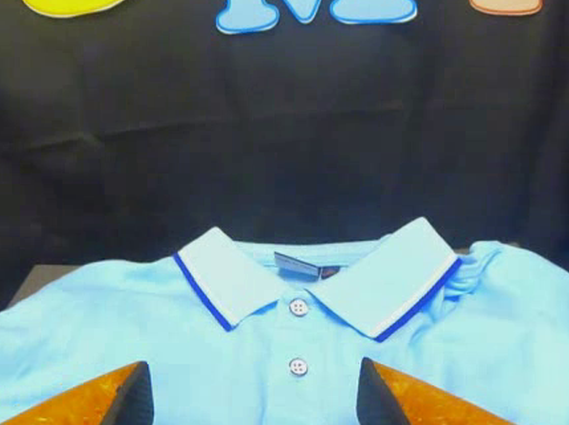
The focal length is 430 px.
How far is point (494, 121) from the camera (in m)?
0.753
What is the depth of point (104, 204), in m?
0.880
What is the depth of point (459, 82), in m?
0.726
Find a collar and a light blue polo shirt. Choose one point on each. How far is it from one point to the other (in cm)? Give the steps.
Collar: pixel (397, 268), depth ≈ 23.3 cm
Light blue polo shirt: pixel (238, 318), depth ≈ 22.9 cm
Gap in the image plane ≈ 9.4 cm
Depth gap = 23.3 - 22.9 = 0.4 cm
Straight-line distance = √(gap in the image plane² + depth gap²) = √(9.4² + 0.4²) = 9.4 cm
